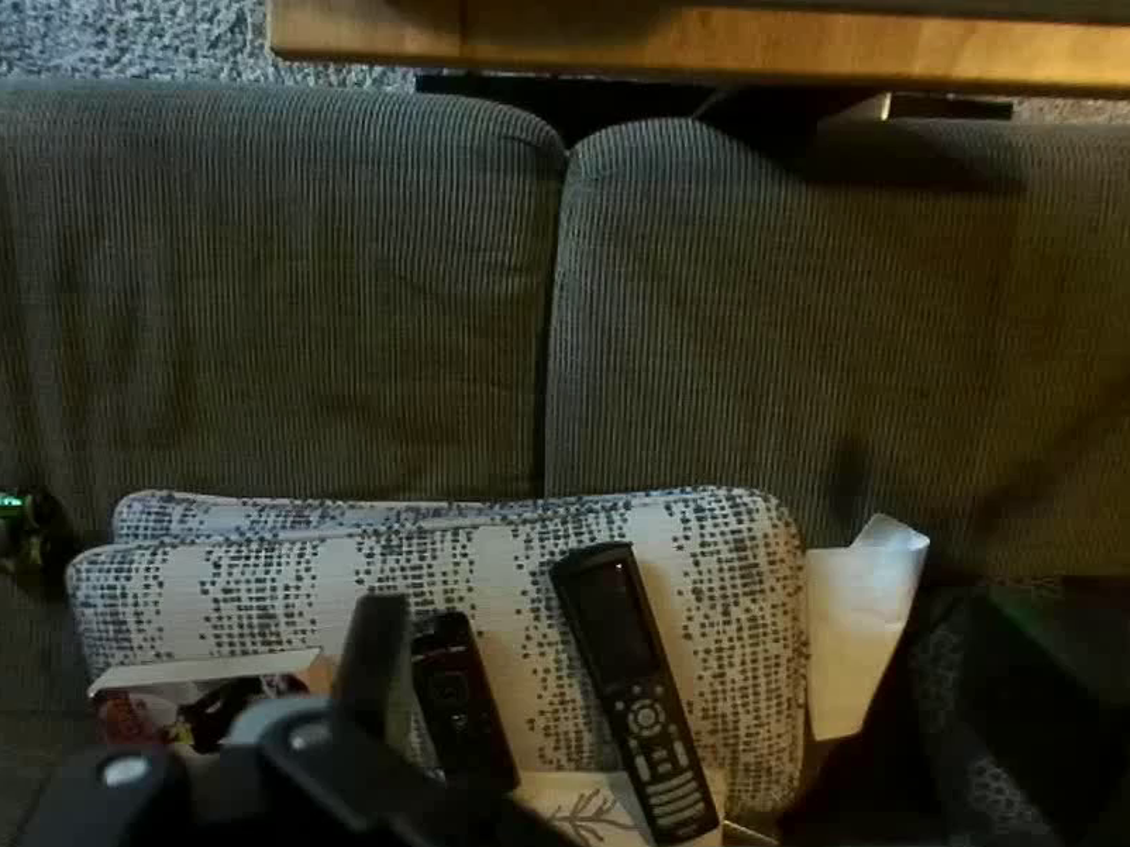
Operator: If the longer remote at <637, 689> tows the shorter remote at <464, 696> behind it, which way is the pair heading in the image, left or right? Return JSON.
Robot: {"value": "right"}
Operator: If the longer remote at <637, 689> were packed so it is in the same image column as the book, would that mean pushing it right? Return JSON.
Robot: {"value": "no"}
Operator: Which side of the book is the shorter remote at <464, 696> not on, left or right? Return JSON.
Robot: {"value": "left"}
